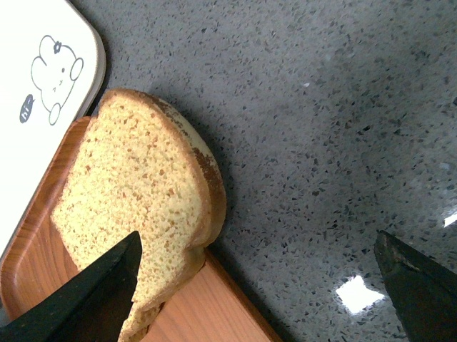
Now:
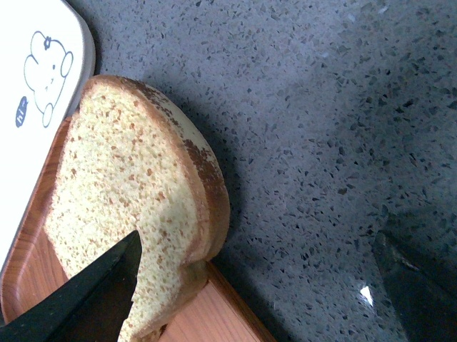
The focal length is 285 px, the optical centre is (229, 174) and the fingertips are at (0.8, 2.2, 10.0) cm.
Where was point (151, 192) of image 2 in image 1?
[162, 189]
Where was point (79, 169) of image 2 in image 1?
[94, 166]
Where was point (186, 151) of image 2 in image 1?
[194, 157]
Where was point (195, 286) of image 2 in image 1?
[195, 266]
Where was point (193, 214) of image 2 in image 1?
[198, 207]
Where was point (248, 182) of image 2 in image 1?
[241, 183]
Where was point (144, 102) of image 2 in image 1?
[160, 115]
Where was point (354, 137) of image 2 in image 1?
[326, 151]
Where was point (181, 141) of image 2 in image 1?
[190, 149]
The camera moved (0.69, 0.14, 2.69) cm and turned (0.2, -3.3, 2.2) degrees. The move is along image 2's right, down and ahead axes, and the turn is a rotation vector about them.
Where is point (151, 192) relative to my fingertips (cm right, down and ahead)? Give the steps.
Match in image 1: (162, 189)
Lens distortion: small
Corrected for the turn = (162, 189) rotated by (-0.2, 3.3, -2.2) degrees = (180, 192)
Shift in x = 180 - 151 = 29 px
Pixels from centre = 180 - 229 = -49 px
Depth = (focal length · move right - pixels from centre · move ahead) / shift = (285 · 0.69 - (-49) · 2.69) / 29 = (196.65 - (-131.81)) / 29 = 328.46 / 29 = 11.3 cm
Right of the camera = (x - centre x) · depth / focal length = (151 - 229) · 11.3 / 285 = -3.1 cm
Down from the camera = (y - centre y) · depth / focal length = (192 - 174) · 11.3 / 285 = 0.7 cm
From the fingertips = (right, down, depth) - fingertips = (-3.1, 0.7, 11.3) - (0.8, 2.2, 10.0) = (-3.9, -1.5, 1.3) cm
Is that point where the fingertips would close? no
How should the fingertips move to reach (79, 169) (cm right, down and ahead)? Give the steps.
Match in image 1: (94, 166)
Lens distortion: small
Corrected for the turn = (94, 166) rotated by (-0.2, 3.3, -2.2) degrees = (113, 172)
Shift in x = 113 - 79 = 34 px
Pixels from centre = 113 - 229 = -116 px
Depth = (focal length · move right - pixels from centre · move ahead) / shift = (285 · 0.69 - (-116) · 2.69) / 34 = (196.65 - (-312.04)) / 34 = 508.69 / 34 = 15.0 cm
Right of the camera = (x - centre x) · depth / focal length = (79 - 229) · 15.0 / 285 = -7.9 cm
Down from the camera = (y - centre y) · depth / focal length = (169 - 174) · 15.0 / 285 = -0.3 cm
From the fingertips = (right, down, depth) - fingertips = (-7.9, -0.3, 15.0) - (0.8, 2.2, 10.0) = (-8.7, -2.5, 5.0) cm
Is that point where the fingertips would close? no
